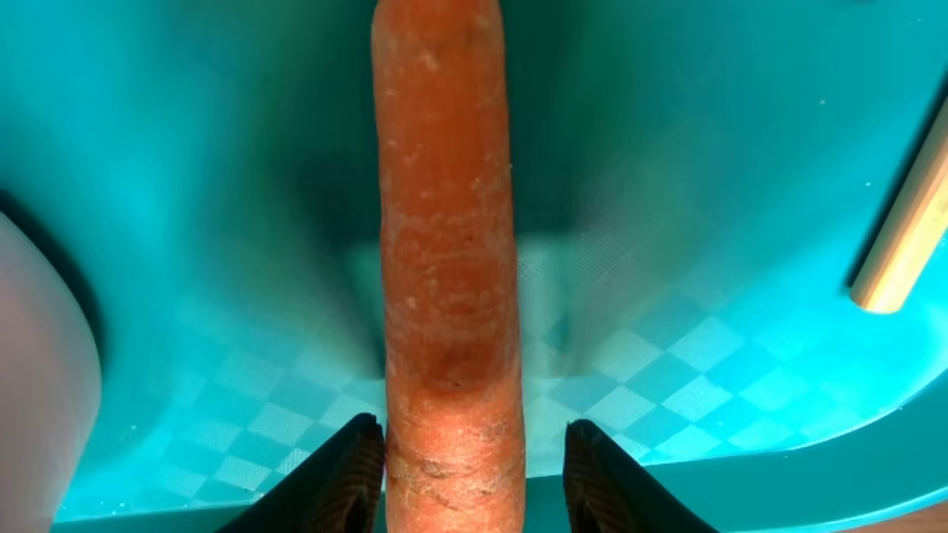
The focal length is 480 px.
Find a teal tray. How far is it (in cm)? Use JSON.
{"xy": [719, 119], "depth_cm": 7.2}
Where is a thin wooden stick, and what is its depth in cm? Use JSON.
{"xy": [916, 221], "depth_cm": 7.8}
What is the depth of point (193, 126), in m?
0.072
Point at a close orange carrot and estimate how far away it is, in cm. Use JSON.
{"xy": [449, 250], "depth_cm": 7.2}
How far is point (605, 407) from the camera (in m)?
0.111
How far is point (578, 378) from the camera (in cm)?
10.5
